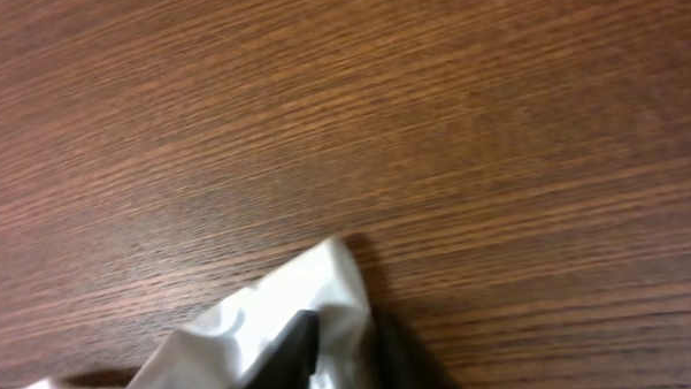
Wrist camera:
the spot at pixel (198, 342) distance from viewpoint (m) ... 0.11
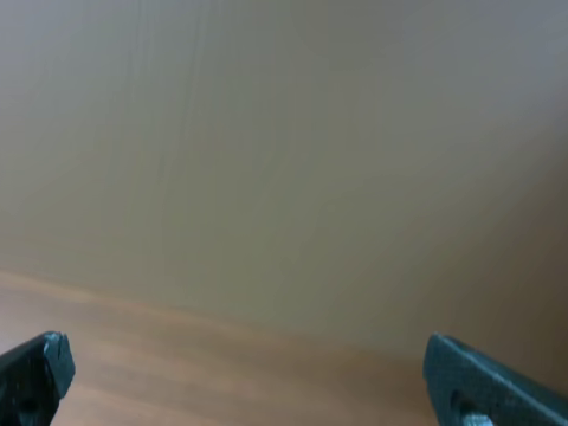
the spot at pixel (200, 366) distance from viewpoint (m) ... 0.56
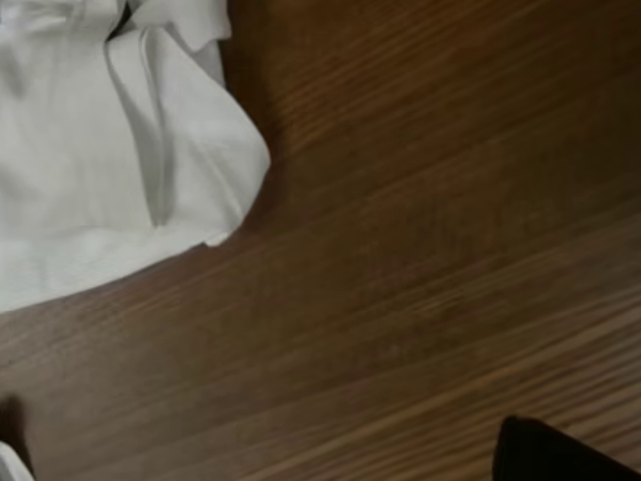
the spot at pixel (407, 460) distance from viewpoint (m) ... 0.26
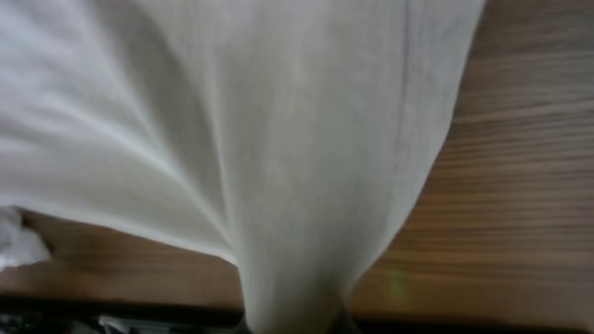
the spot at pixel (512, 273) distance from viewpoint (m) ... 0.20
